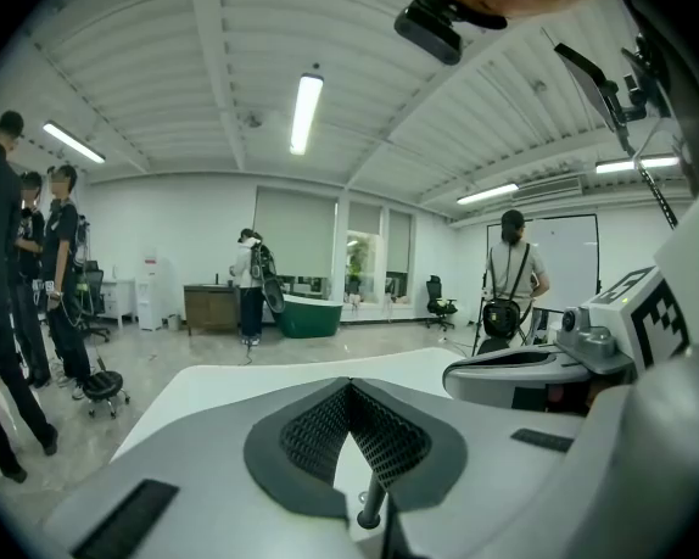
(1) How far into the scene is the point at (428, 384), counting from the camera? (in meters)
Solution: About 0.826 meters.
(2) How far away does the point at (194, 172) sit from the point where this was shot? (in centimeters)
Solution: Its depth is about 246.8 centimeters.
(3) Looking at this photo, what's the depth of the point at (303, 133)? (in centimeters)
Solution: The depth is 171.2 centimeters.
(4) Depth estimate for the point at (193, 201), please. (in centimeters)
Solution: The camera is 252.5 centimeters from the point at (193, 201).
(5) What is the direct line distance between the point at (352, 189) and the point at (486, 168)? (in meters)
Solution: 2.446 meters or so.
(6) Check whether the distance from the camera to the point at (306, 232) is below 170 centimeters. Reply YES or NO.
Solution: NO
